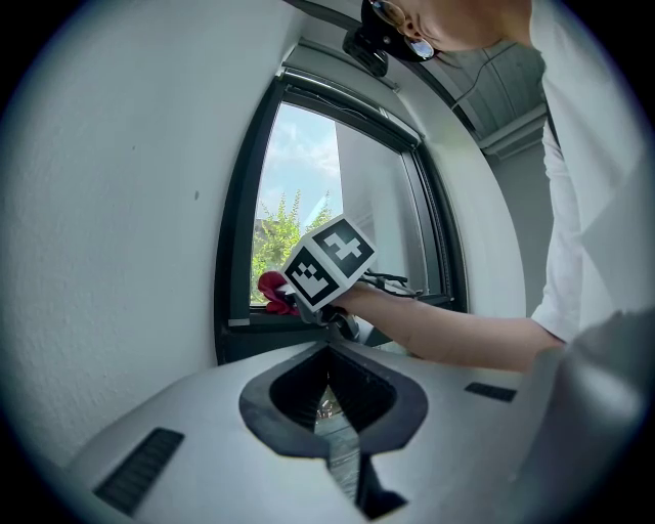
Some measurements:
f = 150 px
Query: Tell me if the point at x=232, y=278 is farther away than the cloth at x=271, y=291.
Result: No.
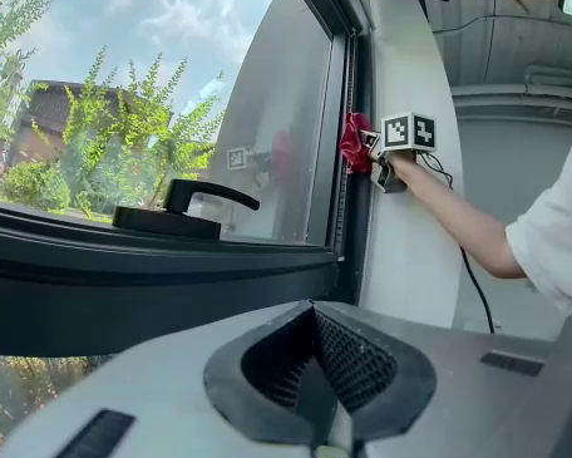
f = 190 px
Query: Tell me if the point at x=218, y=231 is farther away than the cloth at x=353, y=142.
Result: No.
